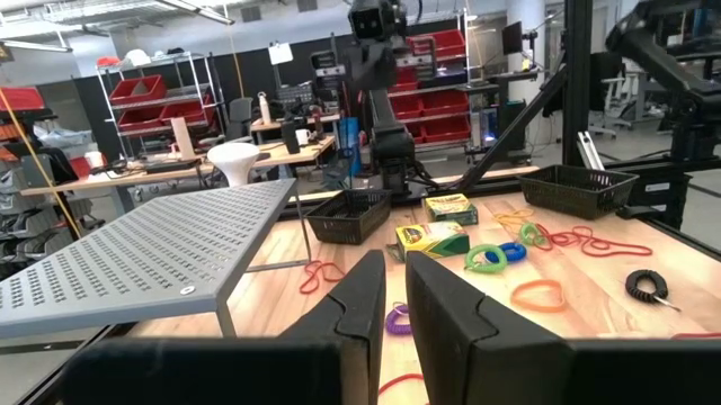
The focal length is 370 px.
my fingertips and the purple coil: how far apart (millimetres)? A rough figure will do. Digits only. 326
